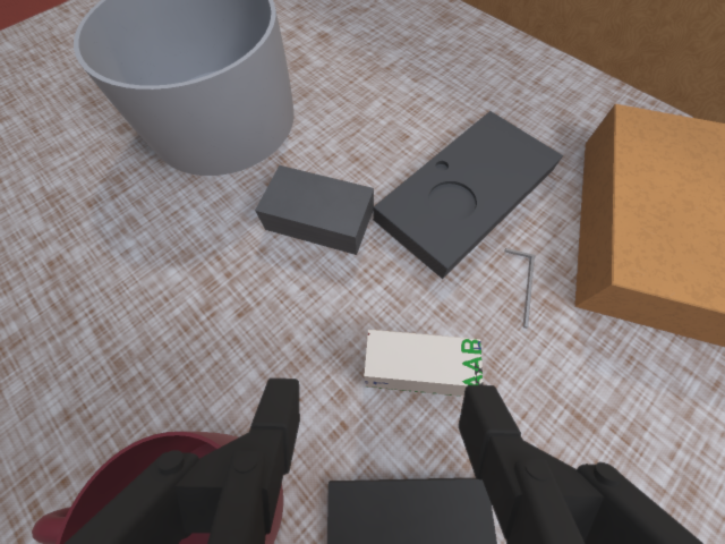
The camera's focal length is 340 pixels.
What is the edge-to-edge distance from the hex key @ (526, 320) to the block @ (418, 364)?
Around 5.2 cm
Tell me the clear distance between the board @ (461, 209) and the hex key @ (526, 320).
Around 1.8 cm
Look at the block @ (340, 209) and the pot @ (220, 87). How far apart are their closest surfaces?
Around 3.7 cm
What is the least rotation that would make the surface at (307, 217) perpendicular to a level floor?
Around 89°
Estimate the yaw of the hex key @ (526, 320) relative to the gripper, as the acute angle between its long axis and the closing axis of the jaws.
Around 75°
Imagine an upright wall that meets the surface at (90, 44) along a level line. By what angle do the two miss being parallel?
Around 0°
